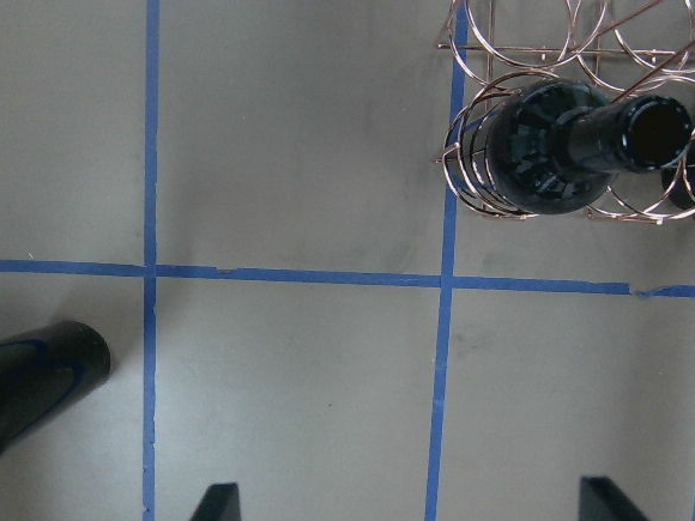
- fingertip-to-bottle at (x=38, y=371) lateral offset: Left: 23 cm
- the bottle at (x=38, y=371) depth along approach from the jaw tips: 21 cm
